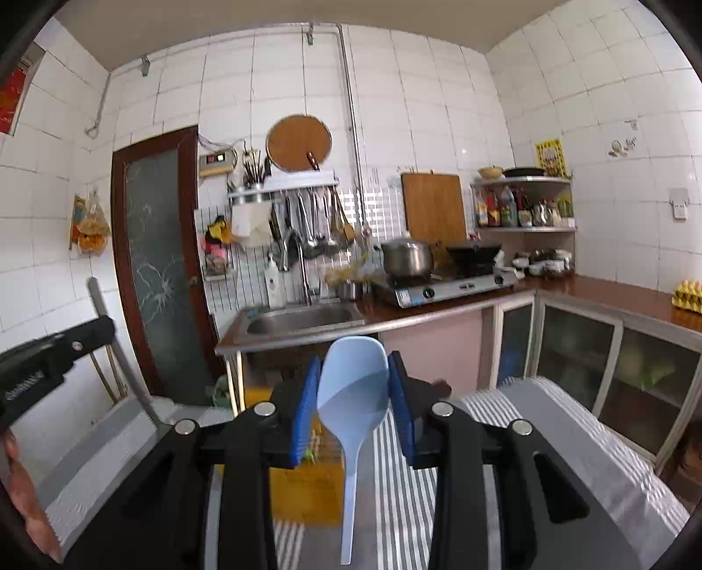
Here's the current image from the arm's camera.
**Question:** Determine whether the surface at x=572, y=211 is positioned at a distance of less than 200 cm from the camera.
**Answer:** yes

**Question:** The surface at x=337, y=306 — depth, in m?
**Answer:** approximately 1.305 m

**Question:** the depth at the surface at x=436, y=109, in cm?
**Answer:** approximately 150.3 cm

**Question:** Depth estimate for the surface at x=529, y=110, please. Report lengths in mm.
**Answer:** approximately 1373 mm

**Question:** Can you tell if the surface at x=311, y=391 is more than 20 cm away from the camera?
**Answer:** no

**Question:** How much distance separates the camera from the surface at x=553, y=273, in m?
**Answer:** approximately 1.308 m

